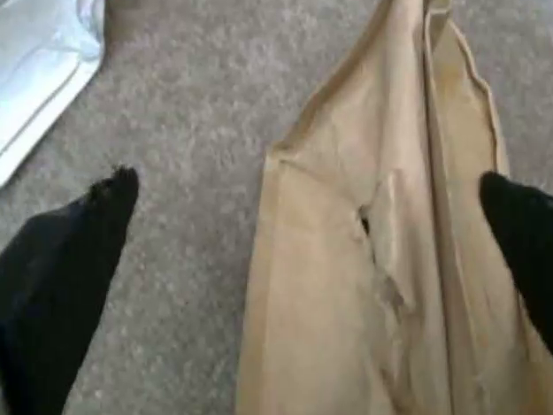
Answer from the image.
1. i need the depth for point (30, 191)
Looks like 17.8 centimeters.
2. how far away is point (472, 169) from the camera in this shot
Approximately 18.2 centimeters.
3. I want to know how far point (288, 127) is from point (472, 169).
approx 8.0 centimeters
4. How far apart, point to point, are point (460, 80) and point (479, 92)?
Close to 1.0 centimeters.
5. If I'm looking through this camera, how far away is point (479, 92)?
20.2 centimeters from the camera.
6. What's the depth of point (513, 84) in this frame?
It's roughly 20.8 centimeters from the lens.
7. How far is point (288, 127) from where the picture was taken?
Roughly 19.5 centimeters.
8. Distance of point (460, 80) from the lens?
Estimated at 20.2 centimeters.
